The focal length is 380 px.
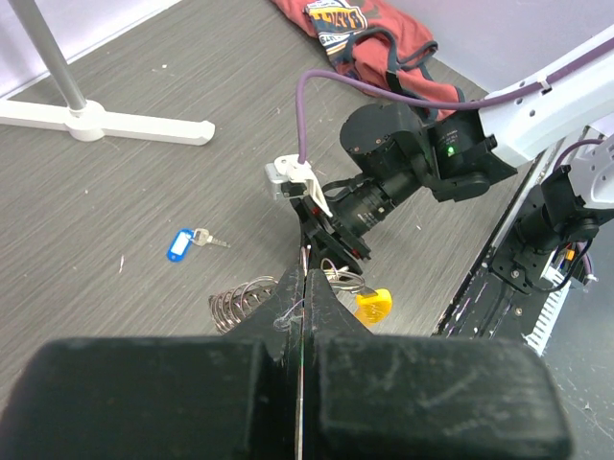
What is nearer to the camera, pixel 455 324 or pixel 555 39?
pixel 455 324

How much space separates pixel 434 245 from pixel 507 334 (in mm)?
157

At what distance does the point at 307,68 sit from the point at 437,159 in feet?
1.334

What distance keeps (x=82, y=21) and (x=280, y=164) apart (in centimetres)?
49.3

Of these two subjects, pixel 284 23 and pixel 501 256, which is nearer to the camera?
pixel 501 256

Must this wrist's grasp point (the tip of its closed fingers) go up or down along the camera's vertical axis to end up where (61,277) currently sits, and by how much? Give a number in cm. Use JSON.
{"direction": "down", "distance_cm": 4.0}

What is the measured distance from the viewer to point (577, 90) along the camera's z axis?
0.953 feet

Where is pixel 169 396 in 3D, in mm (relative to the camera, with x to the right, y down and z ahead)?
(-12, 14, 32)

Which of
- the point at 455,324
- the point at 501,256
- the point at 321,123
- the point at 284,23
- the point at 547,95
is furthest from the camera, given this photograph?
the point at 284,23

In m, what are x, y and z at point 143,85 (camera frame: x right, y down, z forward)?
(-0.267, -0.238, 0.607)

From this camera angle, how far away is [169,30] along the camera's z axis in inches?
26.29

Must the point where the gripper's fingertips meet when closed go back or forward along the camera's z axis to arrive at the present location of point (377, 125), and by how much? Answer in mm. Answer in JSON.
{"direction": "forward", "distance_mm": 192}

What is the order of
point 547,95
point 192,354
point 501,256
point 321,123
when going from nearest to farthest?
point 192,354 → point 547,95 → point 501,256 → point 321,123

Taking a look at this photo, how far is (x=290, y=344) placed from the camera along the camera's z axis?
0.244ft

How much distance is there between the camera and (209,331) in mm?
463

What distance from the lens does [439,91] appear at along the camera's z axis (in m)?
0.642

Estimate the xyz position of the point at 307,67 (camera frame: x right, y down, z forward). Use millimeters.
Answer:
(1, -298, 679)

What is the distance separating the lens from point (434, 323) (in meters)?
0.509

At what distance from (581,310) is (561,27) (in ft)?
1.549

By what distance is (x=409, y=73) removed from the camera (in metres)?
0.691

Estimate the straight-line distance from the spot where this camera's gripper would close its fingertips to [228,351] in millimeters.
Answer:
115

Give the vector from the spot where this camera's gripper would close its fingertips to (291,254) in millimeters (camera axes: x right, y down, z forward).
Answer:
(-20, 14, 371)

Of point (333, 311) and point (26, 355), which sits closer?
point (333, 311)

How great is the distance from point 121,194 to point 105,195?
0.070 ft

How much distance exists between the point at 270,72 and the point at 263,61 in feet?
0.091

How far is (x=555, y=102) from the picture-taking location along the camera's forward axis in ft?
0.989

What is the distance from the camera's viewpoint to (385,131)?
13.17 inches
